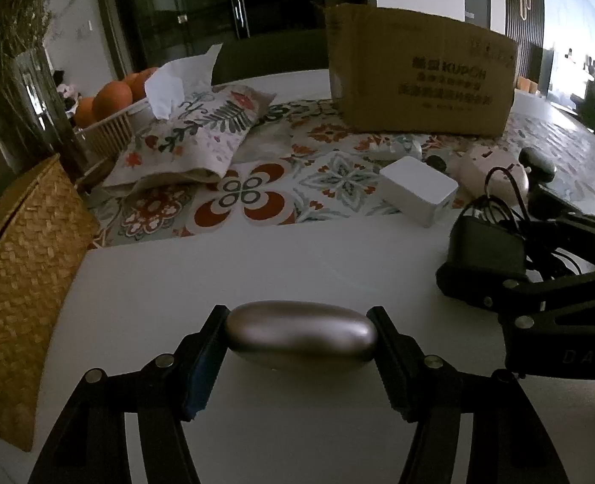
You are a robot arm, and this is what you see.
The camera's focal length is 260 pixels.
Estimate the camera's range to point 502,213. (Unit: cm) Leave out the unit.
Answer: 14.7
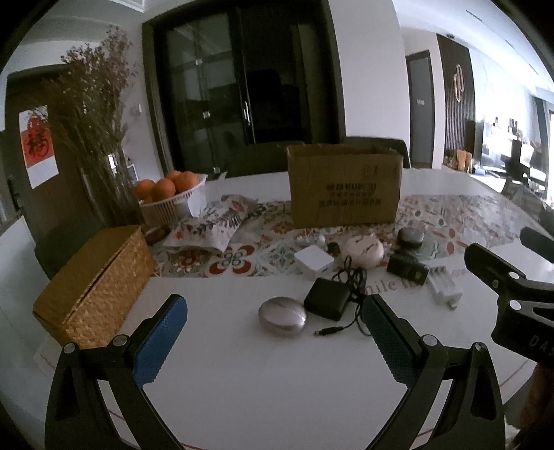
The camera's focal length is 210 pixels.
Estimate the camera's range to point 196,68. (Unit: cm) Leave out the unit.
Answer: 126.2
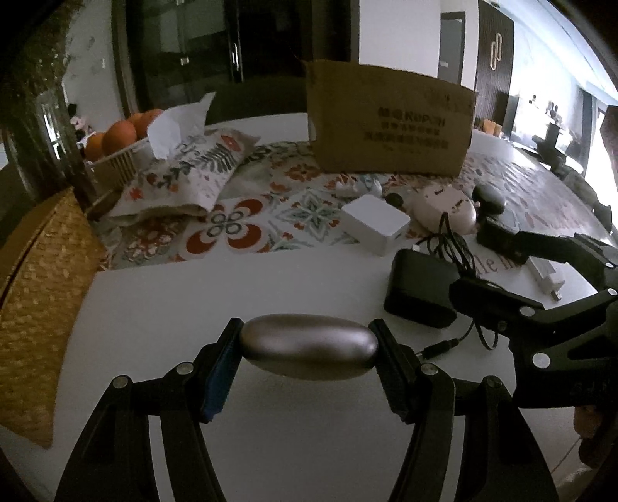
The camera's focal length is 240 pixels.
Estimate the camera's range to point 329,219. (Unit: cm) Leave out the unit.
Answer: 23.4
